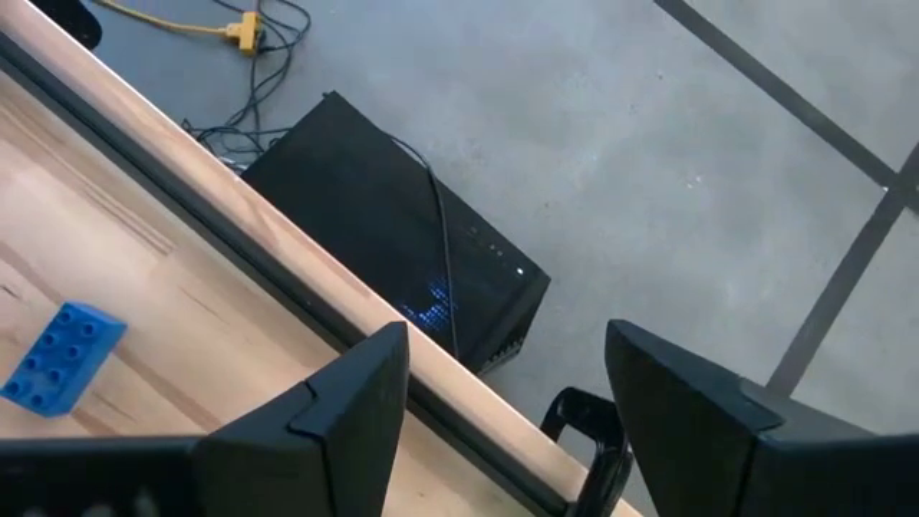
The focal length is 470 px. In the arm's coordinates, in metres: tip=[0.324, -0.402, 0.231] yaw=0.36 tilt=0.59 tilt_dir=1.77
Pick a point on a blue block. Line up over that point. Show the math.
Blue block: at (46, 385)
Where the gripper would land: (449, 355)
Gap right in the picture ≈ -0.249 m
Gap up in the picture ≈ -0.021 m
Picture right, in the arm's axes = (cos(yaw), sin(yaw)) = (cos(0.36), sin(0.36)) = (0.936, 0.352)
Picture up, in the arm's axes = (-sin(yaw), cos(yaw)) = (-0.352, 0.936)
Move = gap right × picture right + gap up × picture up = -0.249 × (0.936, 0.352) + (-0.021) × (-0.352, 0.936) = (-0.226, -0.107) m
New position = tip + move = (0.324, -0.402) + (-0.226, -0.107) = (0.098, -0.509) m
Distance to move = √((-0.226)² + (-0.107)²) = 0.250 m
Lined up before moving (within 0.02 m)? 0.250 ≥ 0.02, so no
